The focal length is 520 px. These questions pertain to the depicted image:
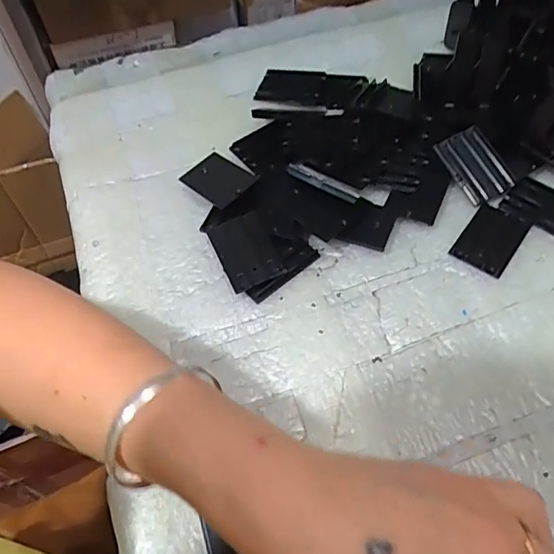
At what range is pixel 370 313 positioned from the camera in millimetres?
323

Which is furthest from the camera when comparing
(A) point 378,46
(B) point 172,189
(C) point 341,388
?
(A) point 378,46

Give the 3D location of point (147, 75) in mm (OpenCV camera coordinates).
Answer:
(-115, -179, 463)

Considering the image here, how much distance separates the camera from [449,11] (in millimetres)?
459

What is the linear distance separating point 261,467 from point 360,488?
3.4 centimetres

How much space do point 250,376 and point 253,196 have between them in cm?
12.7

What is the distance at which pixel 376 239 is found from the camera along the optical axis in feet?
1.138

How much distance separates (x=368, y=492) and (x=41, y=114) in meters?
1.491

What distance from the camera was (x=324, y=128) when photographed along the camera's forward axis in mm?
386

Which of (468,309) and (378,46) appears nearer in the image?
(468,309)

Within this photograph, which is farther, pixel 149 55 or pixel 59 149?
pixel 149 55

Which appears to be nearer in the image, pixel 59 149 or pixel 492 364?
pixel 492 364

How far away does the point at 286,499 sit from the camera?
0.173 meters

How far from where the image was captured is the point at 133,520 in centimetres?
26.3

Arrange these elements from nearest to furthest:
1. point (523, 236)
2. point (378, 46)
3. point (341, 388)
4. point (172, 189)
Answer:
point (341, 388), point (523, 236), point (172, 189), point (378, 46)

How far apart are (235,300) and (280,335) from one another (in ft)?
0.126

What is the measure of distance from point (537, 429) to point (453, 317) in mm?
76

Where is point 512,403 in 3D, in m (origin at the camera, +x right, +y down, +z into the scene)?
(0.130, 0.070, 0.288)

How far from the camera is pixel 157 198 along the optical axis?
1.254ft

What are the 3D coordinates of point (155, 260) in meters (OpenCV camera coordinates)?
(-0.082, -0.011, 0.350)

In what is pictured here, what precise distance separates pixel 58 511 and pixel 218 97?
376mm

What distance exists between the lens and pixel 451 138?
0.381m

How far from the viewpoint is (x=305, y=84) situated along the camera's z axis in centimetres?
43.1
